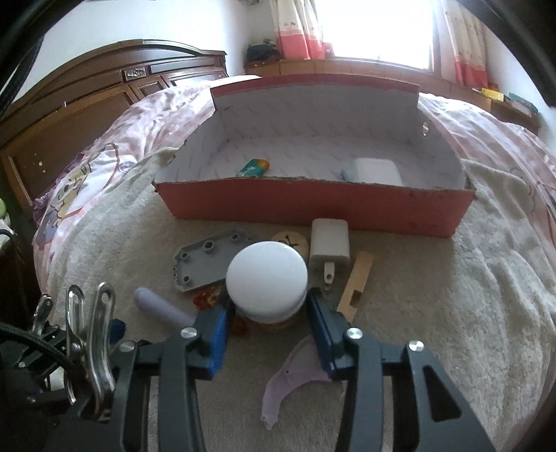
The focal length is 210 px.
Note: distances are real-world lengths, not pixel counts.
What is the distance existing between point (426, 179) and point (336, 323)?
0.199 m

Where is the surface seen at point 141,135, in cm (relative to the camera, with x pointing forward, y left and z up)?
(46.5, 35.3, 28.4)

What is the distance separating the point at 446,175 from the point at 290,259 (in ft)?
0.587

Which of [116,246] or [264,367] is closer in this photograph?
[264,367]

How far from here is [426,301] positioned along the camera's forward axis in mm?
112

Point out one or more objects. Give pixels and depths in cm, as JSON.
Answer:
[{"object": "green-orange packet", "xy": [253, 166], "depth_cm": 21.6}, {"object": "translucent purple shard", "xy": [295, 374], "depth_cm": 10.4}, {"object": "white case", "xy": [377, 170], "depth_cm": 14.8}, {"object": "wooden strip", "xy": [357, 281], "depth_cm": 12.1}, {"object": "dark wooden headboard", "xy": [122, 89], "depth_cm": 69.0}, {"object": "white round lid", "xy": [267, 276], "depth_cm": 10.1}]

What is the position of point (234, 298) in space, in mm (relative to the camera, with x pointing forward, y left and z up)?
(98, 17, -29)

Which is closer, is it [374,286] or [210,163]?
[374,286]

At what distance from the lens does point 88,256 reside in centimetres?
18.9

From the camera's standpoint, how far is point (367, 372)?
54 mm

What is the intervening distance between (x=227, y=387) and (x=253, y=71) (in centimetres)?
261.2

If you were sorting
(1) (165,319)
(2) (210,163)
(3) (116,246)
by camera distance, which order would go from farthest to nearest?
(2) (210,163) > (3) (116,246) > (1) (165,319)

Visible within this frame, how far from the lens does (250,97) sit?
9.28 inches

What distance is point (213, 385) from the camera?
4.21 inches

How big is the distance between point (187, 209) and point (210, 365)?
0.509ft

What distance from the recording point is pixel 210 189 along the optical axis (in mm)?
159

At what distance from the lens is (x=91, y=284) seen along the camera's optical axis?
16.7 centimetres

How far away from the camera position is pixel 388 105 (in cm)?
19.5
